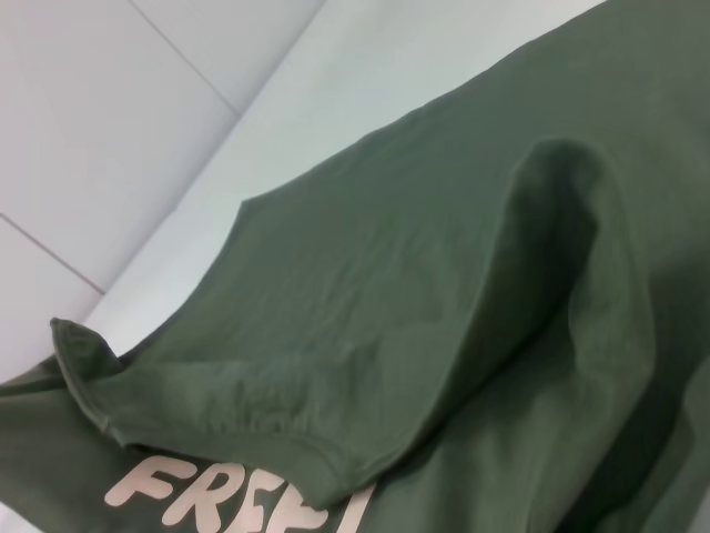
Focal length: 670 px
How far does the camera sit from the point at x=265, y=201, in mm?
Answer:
Roughly 714mm
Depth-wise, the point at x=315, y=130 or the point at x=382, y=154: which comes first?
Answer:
The point at x=382, y=154
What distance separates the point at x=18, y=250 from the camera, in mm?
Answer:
Roughly 916mm
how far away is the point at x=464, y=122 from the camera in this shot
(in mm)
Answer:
Roughly 516mm
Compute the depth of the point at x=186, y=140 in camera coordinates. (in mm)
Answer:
Roughly 1095mm
